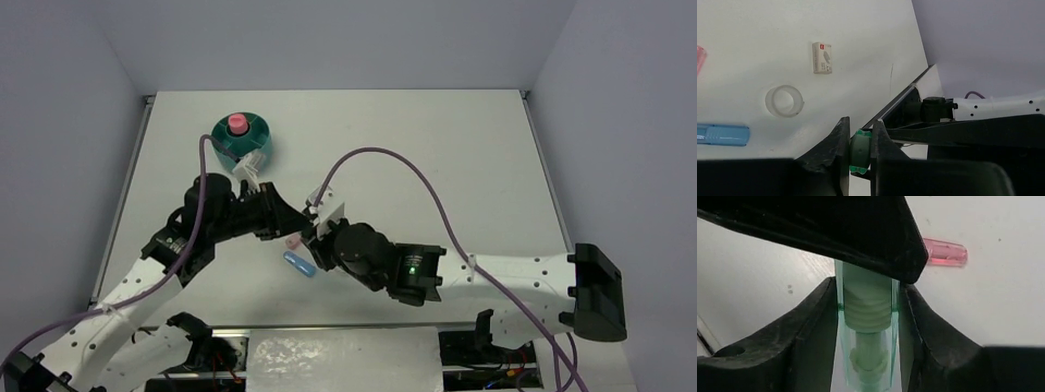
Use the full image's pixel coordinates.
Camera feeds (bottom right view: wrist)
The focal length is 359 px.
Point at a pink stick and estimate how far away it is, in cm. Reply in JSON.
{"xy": [946, 253], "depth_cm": 36.1}
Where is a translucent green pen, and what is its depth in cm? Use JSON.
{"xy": [869, 354], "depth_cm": 16.3}
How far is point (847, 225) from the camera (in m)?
0.121
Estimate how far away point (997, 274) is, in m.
0.364
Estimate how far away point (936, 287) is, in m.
0.358
